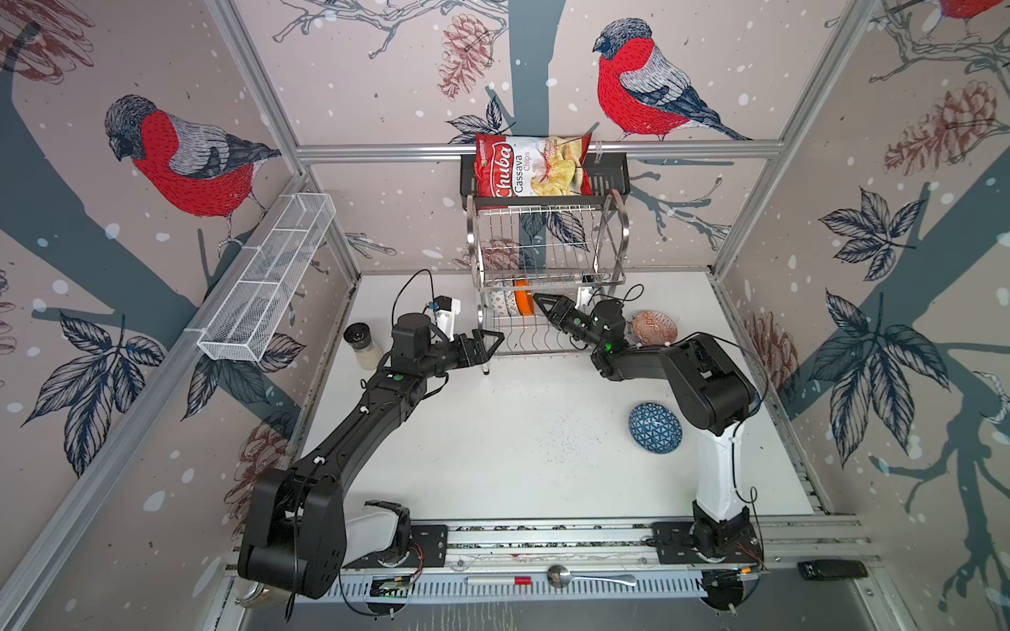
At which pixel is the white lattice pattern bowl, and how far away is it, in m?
(511, 301), 1.005 m
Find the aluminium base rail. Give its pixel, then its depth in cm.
(474, 559), 72.9 cm
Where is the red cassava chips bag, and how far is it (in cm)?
(506, 166), 91.0 cm
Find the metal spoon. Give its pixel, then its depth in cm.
(558, 576), 69.0 cm
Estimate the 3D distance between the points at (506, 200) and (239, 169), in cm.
57.2
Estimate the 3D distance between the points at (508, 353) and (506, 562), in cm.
44.7
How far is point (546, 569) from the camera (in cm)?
71.3
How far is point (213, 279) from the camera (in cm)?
72.7
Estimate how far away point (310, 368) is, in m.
1.049
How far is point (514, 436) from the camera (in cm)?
89.3
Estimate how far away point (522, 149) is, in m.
0.888
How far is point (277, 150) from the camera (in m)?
0.926
